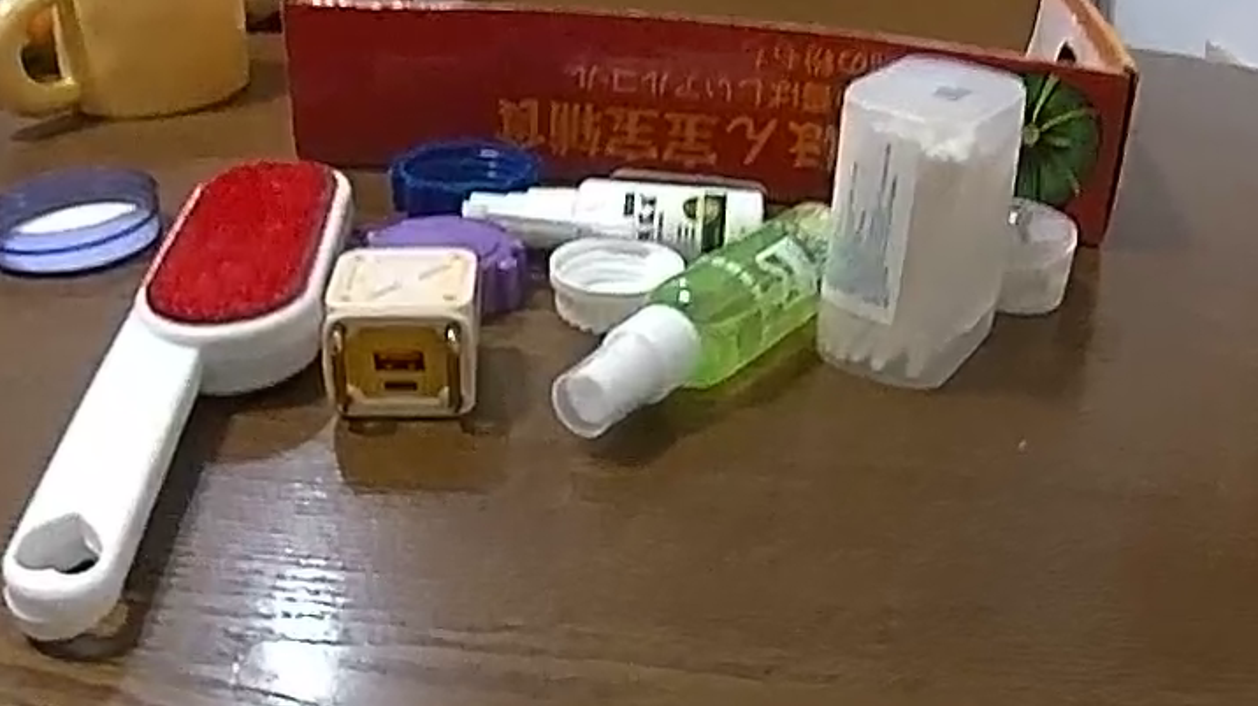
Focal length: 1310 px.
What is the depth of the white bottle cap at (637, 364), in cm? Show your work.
True size: about 4.4 cm
Edges: (562, 421), (693, 323)
Size in the image = sqrt((693 - 562)^2 + (421 - 323)^2) = 164 px
Depth = focal length * true size / size in the image = 1310 * 4.4 / 164 = 35.1 cm
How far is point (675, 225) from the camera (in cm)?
41.2
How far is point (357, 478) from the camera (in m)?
0.33
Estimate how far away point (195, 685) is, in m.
0.26
